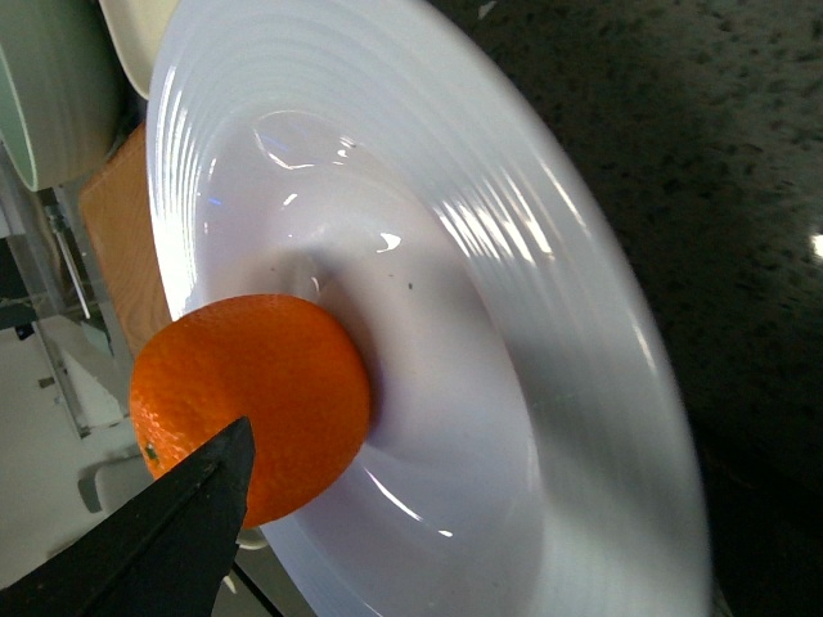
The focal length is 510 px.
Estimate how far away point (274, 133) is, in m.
0.123
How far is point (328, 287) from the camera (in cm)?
16.6
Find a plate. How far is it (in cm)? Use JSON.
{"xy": [347, 161], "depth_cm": 12.3}
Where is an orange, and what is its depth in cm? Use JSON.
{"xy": [266, 359], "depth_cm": 14.0}
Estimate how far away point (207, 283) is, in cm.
18.9
